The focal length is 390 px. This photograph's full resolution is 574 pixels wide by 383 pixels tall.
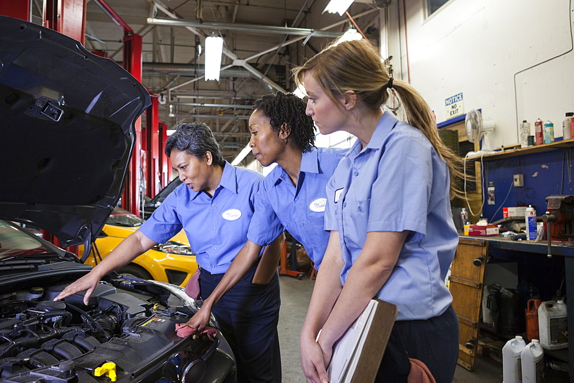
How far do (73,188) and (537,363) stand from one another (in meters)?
2.93

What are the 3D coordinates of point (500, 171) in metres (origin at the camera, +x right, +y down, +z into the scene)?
(2.08, -0.20, 3.79)

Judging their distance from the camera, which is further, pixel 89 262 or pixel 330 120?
pixel 89 262

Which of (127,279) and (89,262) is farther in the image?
(89,262)

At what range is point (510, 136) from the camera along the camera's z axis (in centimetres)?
370

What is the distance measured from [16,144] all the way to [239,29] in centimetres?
477

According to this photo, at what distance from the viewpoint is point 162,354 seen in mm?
1297

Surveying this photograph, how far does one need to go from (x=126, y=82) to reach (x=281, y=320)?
310 cm

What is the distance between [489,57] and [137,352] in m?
4.10

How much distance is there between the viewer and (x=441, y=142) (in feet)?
3.16

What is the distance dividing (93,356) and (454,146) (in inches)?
152

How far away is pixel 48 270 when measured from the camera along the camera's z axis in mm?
1864

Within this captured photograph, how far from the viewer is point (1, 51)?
1159mm

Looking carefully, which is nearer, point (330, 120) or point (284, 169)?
point (330, 120)

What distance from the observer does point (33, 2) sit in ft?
20.3

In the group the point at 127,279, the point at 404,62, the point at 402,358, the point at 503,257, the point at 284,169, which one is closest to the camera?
the point at 402,358

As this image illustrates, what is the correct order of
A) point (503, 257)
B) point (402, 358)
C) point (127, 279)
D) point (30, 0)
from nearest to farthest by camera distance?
point (402, 358) < point (127, 279) < point (30, 0) < point (503, 257)

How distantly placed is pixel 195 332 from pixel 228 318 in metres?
0.38

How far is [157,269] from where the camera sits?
3.86m

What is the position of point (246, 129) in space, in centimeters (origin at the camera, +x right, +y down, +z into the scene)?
(-151, -231, 1454)

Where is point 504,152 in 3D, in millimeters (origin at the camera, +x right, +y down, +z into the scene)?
(1937, -344, 3471)

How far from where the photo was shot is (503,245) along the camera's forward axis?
2845 mm

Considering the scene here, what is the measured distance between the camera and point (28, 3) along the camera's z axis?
2.88 meters
